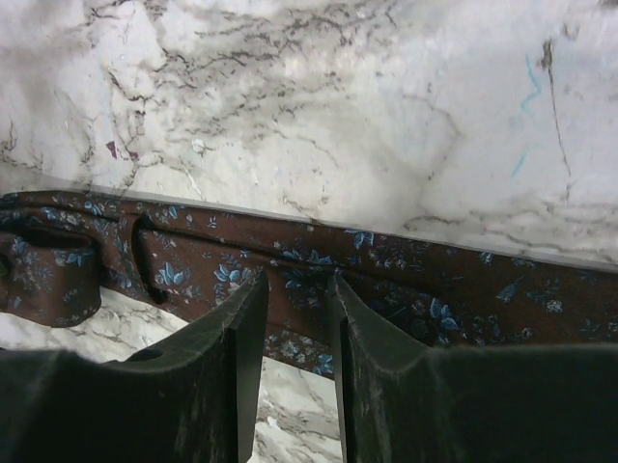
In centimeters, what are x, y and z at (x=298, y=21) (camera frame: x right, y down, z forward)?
(-0.5, -7.3, 13.0)

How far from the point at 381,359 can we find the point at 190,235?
0.434ft

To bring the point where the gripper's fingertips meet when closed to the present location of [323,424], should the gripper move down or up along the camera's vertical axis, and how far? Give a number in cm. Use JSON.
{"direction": "down", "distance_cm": 7.3}

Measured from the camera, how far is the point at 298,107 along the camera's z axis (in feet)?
0.458

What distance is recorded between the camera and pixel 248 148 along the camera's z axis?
0.156m

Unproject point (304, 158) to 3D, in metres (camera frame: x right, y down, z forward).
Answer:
(-0.003, -0.029, 0.145)

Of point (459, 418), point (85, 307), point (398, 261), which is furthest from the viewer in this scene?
point (85, 307)

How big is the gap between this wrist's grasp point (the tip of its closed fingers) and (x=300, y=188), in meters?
0.038

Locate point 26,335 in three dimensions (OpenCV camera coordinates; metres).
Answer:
(-0.251, 0.089, 0.329)

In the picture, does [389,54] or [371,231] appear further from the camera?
[371,231]

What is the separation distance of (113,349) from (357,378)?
0.251 m

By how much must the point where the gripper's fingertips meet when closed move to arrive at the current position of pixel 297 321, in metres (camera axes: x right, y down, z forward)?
(0.000, 0.018, 0.012)

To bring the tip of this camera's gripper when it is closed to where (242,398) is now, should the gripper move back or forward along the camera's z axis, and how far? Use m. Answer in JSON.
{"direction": "back", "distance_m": 0.046}

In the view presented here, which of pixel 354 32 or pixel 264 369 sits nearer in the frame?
pixel 354 32

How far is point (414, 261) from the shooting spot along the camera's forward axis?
130mm

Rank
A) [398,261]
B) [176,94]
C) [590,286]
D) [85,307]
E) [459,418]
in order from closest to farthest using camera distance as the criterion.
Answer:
[459,418], [590,286], [398,261], [176,94], [85,307]

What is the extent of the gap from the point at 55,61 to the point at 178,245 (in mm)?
123

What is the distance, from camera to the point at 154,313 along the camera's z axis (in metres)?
0.224

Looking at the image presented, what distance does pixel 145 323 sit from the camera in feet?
0.760

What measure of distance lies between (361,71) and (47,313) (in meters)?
0.205

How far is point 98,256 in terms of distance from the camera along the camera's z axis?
0.211 meters

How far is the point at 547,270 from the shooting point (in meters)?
0.111

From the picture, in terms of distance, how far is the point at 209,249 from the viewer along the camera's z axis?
0.562ft

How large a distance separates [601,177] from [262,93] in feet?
0.374

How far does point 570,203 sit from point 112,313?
0.257 meters

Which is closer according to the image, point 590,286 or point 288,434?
point 590,286

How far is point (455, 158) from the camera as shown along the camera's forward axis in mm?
119
